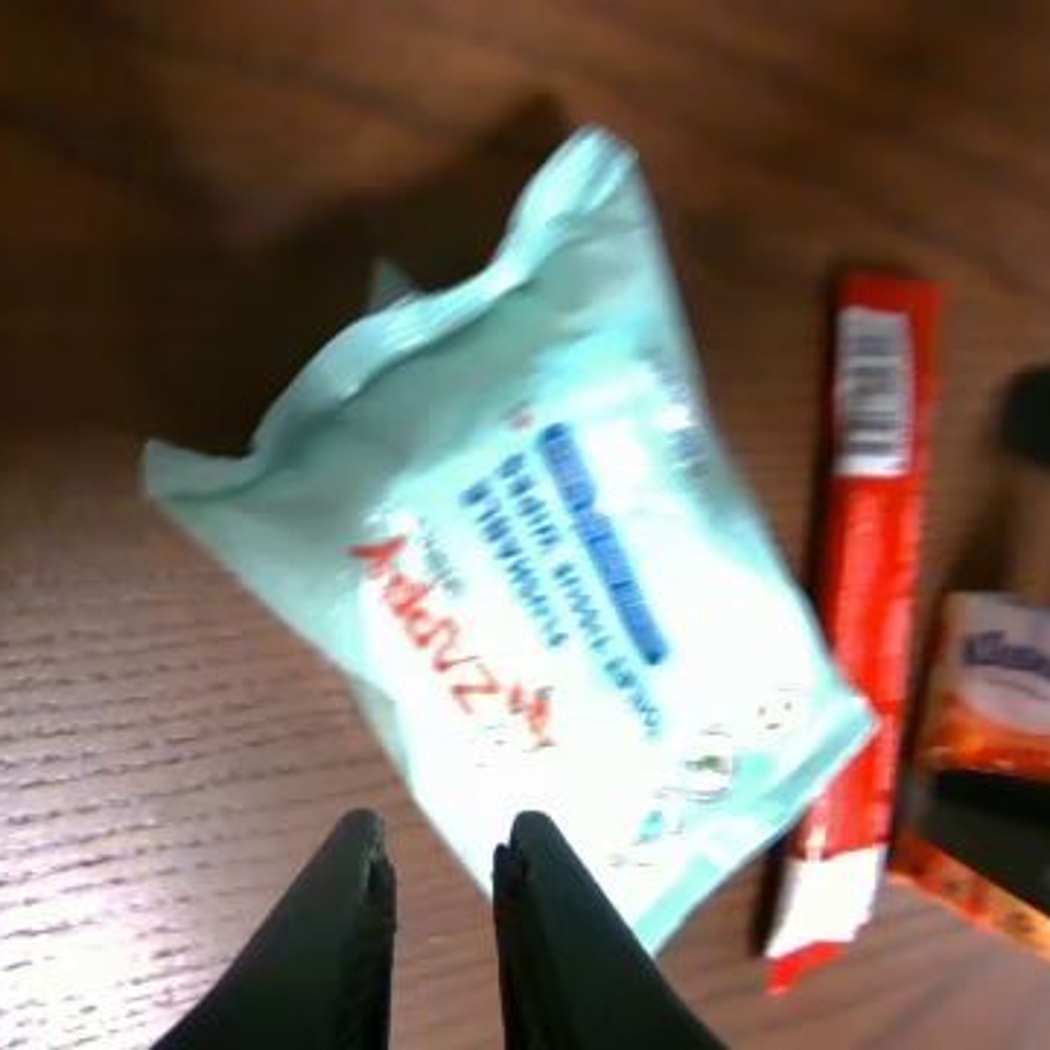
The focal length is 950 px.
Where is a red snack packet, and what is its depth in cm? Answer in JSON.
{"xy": [879, 366], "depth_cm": 19.1}
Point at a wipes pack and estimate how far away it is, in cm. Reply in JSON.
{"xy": [482, 514], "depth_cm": 13.0}
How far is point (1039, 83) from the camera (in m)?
0.21
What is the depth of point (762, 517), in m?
0.19
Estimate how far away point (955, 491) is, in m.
0.22
